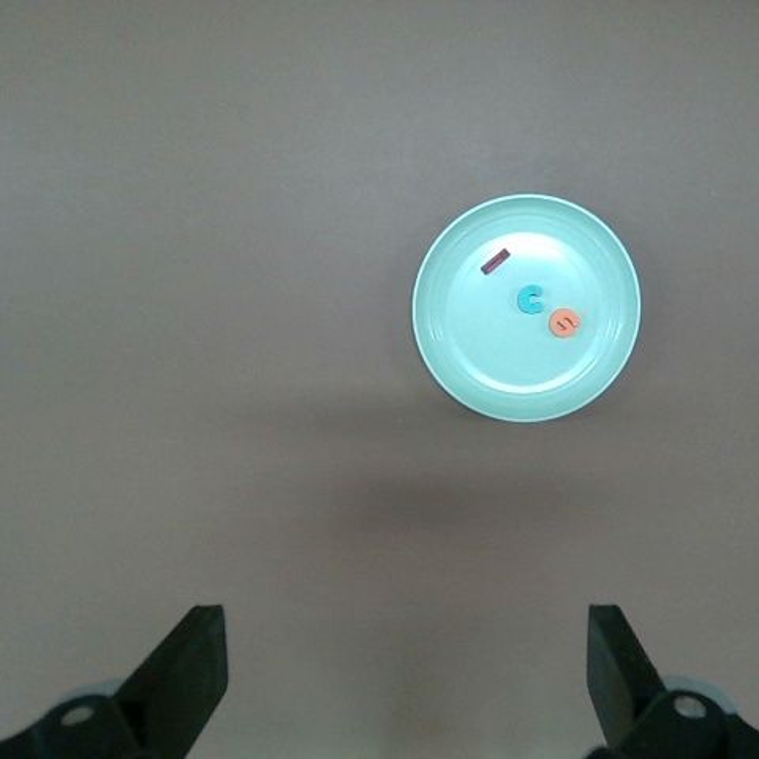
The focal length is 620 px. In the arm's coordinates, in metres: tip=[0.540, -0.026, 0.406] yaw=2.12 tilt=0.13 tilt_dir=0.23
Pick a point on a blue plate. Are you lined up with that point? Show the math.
Blue plate: pixel (525, 256)
Spot straight below the gripper: (454, 362)
Gap right in the picture ~ 0.064 m
Gap up in the picture ~ 0.092 m
Picture right, in the arm's axes = (cos(yaw), sin(yaw)) = (cos(2.12), sin(2.12)) = (-0.522, 0.853)
Picture up, in the arm's axes = (-sin(yaw), cos(yaw)) = (-0.853, -0.522)
Move = gap right * picture right + gap up * picture up = 0.064 * (-0.522, 0.853) + 0.092 * (-0.853, -0.522) = (-0.112, 0.007) m
Goal = tip + move = (0.540, -0.026) + (-0.112, 0.007) = (0.428, -0.019) m
Length of the move = sqrt((-0.112)**2 + 0.007**2) = 0.112 m
Lined up (within 0.02 m)? 0.112 >= 0.02, so no
